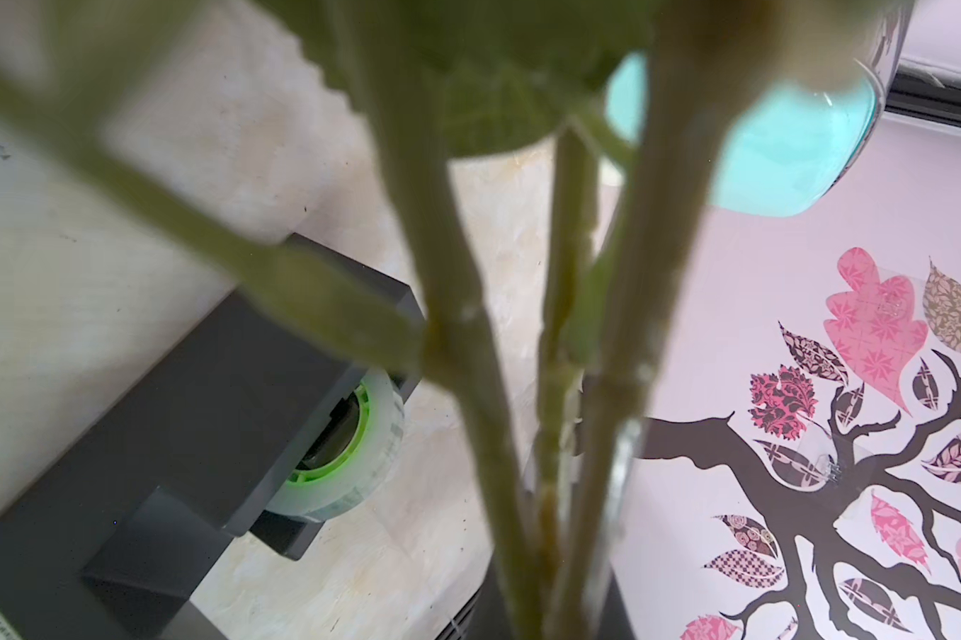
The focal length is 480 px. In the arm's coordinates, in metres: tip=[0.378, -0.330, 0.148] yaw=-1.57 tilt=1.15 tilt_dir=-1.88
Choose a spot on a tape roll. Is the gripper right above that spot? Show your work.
Tape roll: at (344, 469)
Going straight down, the gripper lands at: (130, 301)
Error right in the image ≈ -0.001 m
Error up in the image ≈ -0.039 m
Image right, in the arm's axes = (cos(yaw), sin(yaw)) = (cos(-1.57), sin(-1.57)) = (0.001, -1.000)
Image up, in the arm's axes = (-sin(yaw), cos(yaw)) = (1.000, 0.001)
Move = error right × image right + error up × image up = -0.001 × (0.001, -1.000) + (-0.039) × (1.000, 0.001) = (-0.039, 0.001) m
New position = tip + move = (0.378, -0.330) + (-0.039, 0.001) = (0.339, -0.329) m
Distance to move = √((-0.039)² + 0.001²) = 0.039 m
Lined up (within 0.02 m)? 0.039 ≥ 0.02, so no
